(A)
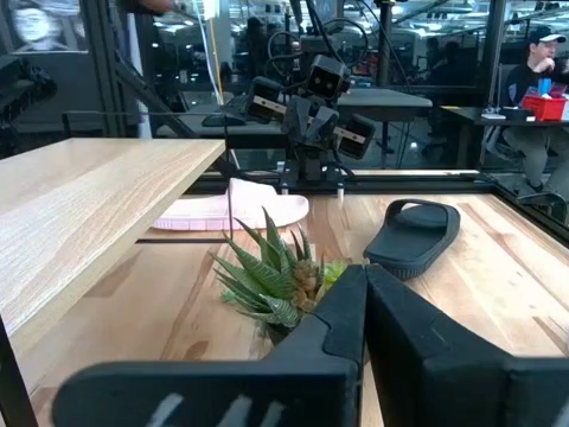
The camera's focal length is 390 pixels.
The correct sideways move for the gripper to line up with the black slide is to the right.
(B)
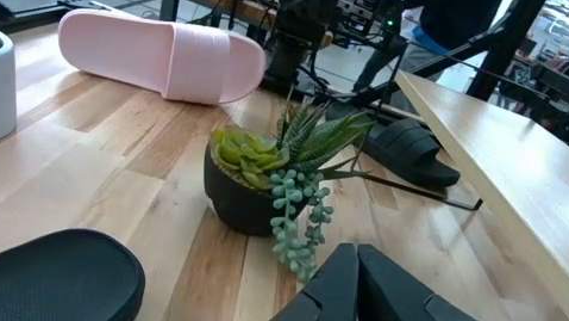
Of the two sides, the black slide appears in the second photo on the left.
